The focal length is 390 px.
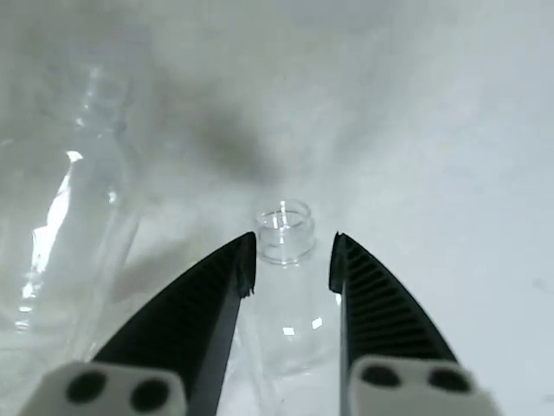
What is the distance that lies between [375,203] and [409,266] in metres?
0.037

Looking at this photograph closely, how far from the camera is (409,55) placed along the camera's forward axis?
5.02 inches

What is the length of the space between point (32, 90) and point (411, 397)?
4.70 inches

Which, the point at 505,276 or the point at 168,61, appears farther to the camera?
the point at 505,276

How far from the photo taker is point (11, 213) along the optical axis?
11.9 centimetres

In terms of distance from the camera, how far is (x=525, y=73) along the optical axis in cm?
14.1

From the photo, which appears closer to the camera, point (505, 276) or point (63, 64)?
point (63, 64)

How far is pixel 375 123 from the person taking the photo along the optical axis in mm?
135

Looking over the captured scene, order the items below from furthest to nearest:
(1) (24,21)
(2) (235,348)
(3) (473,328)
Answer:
(3) (473,328) → (2) (235,348) → (1) (24,21)

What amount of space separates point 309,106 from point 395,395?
88 millimetres

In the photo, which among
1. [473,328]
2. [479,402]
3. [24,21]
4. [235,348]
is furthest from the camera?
[473,328]

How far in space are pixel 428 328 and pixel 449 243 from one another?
0.280 feet

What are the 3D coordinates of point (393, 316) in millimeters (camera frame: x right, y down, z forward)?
(26, 26, 95)

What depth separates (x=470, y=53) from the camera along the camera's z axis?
0.435 feet

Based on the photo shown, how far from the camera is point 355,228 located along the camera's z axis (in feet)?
0.496

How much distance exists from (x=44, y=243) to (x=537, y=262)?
206mm

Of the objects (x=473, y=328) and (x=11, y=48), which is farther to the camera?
(x=473, y=328)

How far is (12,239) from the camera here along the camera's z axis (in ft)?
0.402

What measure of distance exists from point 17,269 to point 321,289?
0.108m

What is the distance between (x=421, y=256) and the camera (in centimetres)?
16.6

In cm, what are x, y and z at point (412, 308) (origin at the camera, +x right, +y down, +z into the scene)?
(3.2, 2.5, 9.8)

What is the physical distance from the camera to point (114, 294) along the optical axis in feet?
0.456

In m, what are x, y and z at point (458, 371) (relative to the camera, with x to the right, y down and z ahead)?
(0.034, 0.032, 0.077)
